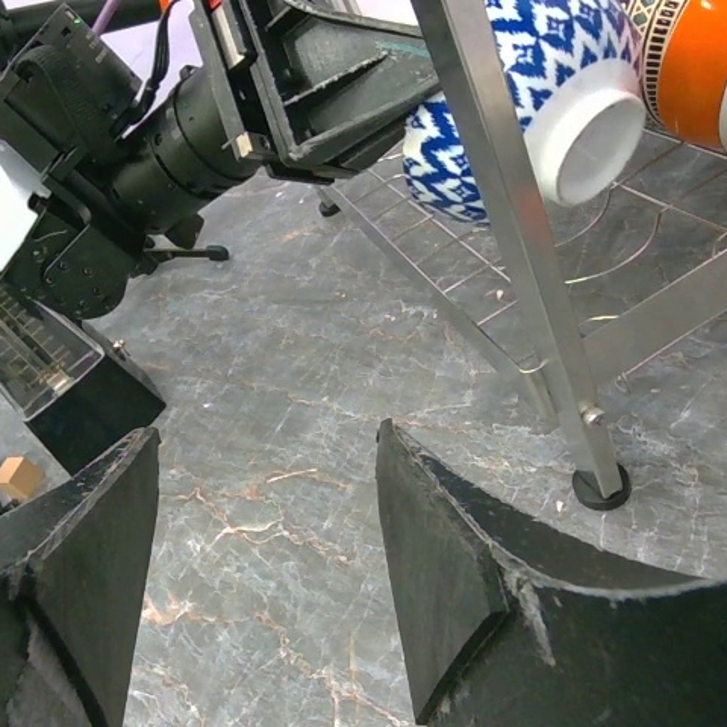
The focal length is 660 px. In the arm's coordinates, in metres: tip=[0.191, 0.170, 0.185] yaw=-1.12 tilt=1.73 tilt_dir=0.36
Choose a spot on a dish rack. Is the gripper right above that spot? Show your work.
Dish rack: at (712, 220)
Going straight down, the gripper lands at: (498, 719)
Offset right in the picture ≈ 0.184 m
Offset up in the picture ≈ 0.226 m
Picture right, in the arm's axes = (cos(yaw), sin(yaw)) = (cos(-1.12), sin(-1.12)) = (0.436, -0.900)
Picture up, in the arm's axes = (-sin(yaw), cos(yaw)) = (0.900, 0.436)
Move = offset right * picture right + offset up * picture up = 0.184 * (0.436, -0.900) + 0.226 * (0.900, 0.436) = (0.284, -0.067) m
New position = tip + move = (0.191, 0.170) + (0.284, -0.067) = (0.475, 0.103) m
Length of the move = sqrt(0.284^2 + (-0.067)^2) = 0.292 m
Lined up (within 0.02 m)? 0.292 >= 0.02, so no
